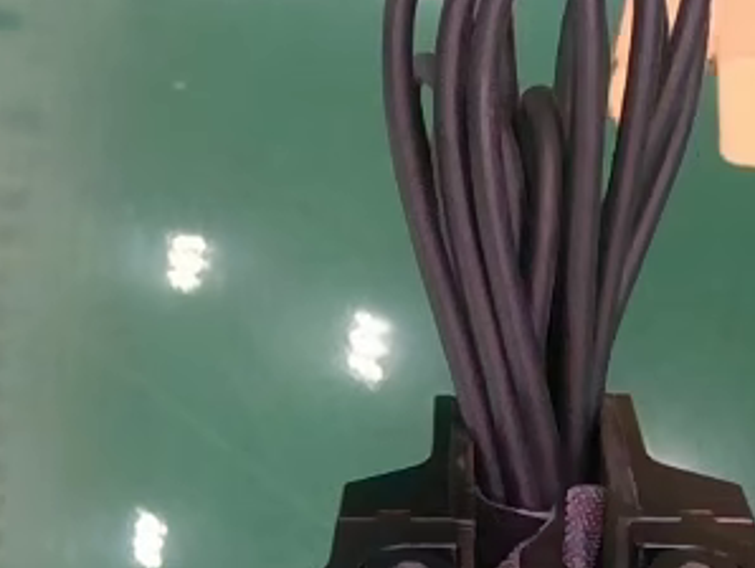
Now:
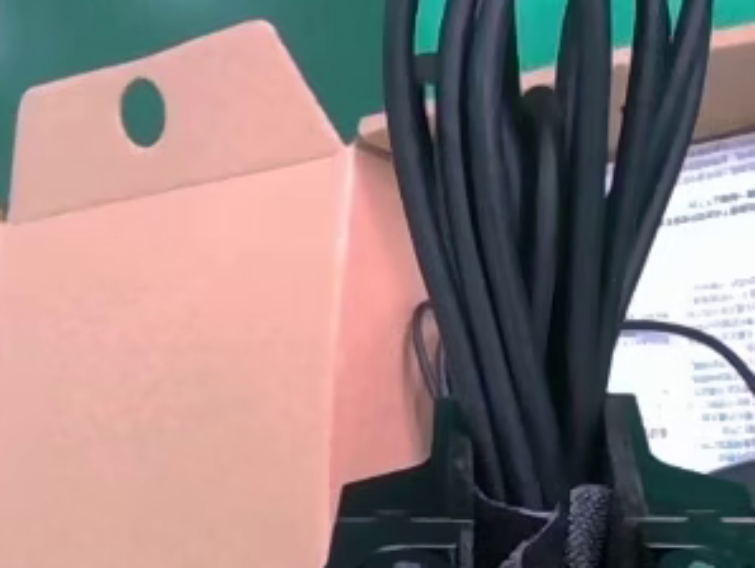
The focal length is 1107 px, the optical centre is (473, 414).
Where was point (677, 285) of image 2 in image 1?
out of view
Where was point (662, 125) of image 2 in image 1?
moved
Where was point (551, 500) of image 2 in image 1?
moved
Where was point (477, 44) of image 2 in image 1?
moved
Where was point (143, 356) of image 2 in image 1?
out of view
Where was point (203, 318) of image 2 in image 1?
out of view
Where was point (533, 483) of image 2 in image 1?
moved
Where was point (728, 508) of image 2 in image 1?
on the gripper
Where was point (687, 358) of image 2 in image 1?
out of view
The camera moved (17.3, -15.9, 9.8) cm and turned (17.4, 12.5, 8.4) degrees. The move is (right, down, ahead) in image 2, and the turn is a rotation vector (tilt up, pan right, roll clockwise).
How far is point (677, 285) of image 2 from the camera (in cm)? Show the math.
Same point in image 1: out of view, so can't triangulate
Depth by eye ≈ 29.7 cm
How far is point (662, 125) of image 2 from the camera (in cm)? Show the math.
Same point in image 1: it moved, so can't triangulate
Depth by eye ≈ 14.8 cm
